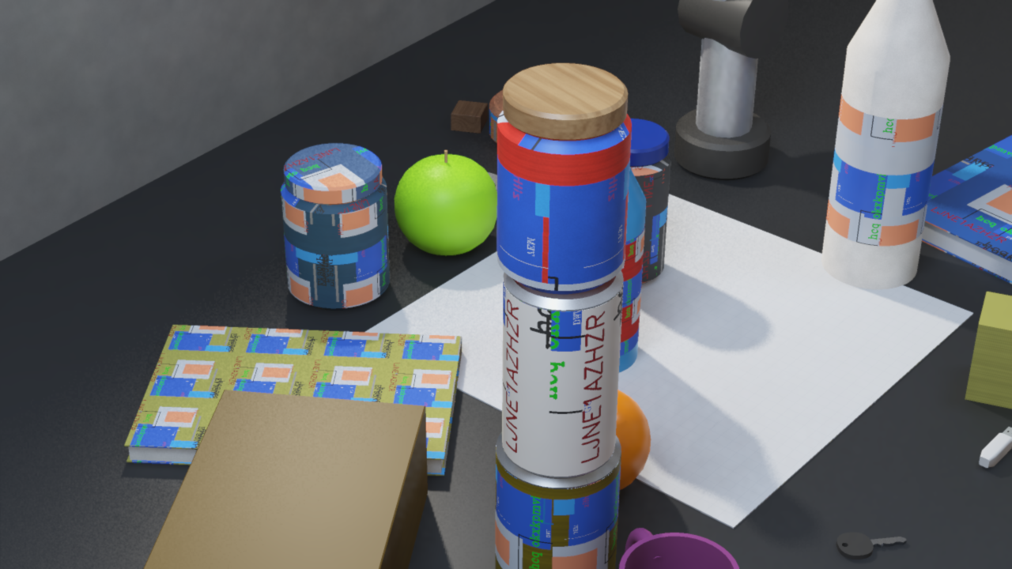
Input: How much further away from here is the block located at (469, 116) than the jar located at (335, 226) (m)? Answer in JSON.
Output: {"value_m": 0.29}
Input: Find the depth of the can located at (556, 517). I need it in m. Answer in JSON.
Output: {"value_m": 1.00}
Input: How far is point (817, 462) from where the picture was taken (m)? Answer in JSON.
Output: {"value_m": 1.18}
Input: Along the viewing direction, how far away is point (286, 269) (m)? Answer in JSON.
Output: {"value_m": 1.35}
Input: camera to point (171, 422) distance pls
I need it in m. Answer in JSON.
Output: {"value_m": 1.19}
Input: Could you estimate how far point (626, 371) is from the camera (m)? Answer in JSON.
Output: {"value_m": 1.27}
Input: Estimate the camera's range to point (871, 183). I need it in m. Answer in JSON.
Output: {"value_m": 1.32}
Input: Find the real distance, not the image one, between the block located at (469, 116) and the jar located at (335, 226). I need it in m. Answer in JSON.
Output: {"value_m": 0.33}
